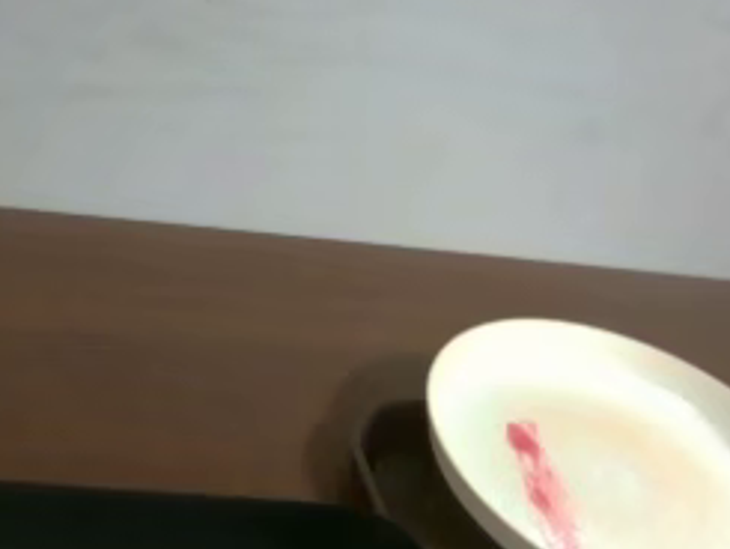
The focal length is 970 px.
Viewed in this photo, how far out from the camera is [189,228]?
24.88 inches

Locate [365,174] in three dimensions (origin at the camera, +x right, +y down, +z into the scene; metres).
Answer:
(-0.003, -0.066, 0.665)

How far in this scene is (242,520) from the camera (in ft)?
1.074

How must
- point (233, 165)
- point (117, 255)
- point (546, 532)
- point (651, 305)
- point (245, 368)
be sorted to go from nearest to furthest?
1. point (546, 532)
2. point (245, 368)
3. point (117, 255)
4. point (233, 165)
5. point (651, 305)

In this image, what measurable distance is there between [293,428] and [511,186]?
313mm

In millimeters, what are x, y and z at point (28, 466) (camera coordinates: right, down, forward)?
(-136, 78, 373)

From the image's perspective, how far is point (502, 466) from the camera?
441mm

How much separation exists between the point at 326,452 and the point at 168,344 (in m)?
0.106

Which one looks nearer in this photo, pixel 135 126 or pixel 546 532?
pixel 546 532

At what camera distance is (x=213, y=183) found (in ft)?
2.083

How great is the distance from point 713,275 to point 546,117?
0.208 m

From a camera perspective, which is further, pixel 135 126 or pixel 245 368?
pixel 135 126

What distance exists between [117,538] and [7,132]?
0.348 m

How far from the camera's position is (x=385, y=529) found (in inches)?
13.33

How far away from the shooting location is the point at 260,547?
0.334 metres

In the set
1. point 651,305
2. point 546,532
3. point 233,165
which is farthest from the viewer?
point 651,305

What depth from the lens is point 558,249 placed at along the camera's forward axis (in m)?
0.738

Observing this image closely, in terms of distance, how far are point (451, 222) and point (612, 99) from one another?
0.435 ft

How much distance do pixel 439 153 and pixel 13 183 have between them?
283 millimetres

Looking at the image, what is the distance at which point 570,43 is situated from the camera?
0.669 meters

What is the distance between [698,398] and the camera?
0.517 m

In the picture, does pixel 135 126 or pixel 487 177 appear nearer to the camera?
pixel 135 126

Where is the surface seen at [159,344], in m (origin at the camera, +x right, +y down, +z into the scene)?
(-0.106, 0.036, 0.487)
